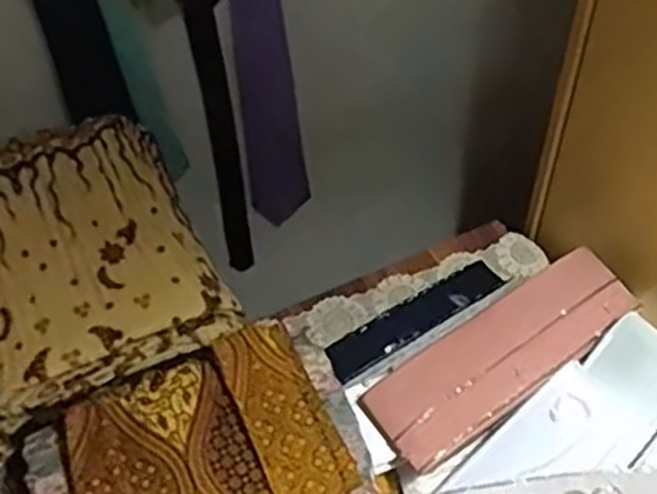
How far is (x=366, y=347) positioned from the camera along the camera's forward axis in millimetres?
964

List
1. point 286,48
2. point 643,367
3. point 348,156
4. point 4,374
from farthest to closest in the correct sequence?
1. point 348,156
2. point 286,48
3. point 643,367
4. point 4,374

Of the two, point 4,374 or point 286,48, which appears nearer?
point 4,374

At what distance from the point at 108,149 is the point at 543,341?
458 millimetres

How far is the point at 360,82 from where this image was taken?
1165mm

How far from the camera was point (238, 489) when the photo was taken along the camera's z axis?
0.695 m

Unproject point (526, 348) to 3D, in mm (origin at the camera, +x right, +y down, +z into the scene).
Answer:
(194, 100, 834)

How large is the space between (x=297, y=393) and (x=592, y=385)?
28.7 cm

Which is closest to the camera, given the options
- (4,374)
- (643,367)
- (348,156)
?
(4,374)

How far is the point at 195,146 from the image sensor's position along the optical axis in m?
1.177

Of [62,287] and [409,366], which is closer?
[62,287]

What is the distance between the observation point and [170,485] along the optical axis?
2.290 ft

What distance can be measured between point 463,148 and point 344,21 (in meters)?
0.298

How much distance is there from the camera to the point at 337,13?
3.505ft

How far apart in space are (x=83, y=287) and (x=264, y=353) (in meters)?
0.159

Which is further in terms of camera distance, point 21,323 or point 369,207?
point 369,207

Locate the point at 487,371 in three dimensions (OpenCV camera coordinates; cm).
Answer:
(15.4, 12.0, 82.5)

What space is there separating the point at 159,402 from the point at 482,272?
44.9 centimetres

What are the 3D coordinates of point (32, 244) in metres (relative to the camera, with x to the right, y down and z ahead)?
(-0.248, -0.003, 0.776)

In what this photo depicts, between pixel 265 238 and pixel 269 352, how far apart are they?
0.569 metres

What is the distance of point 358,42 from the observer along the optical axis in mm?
1114

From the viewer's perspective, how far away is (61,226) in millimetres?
790

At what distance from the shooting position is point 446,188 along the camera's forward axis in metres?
1.315
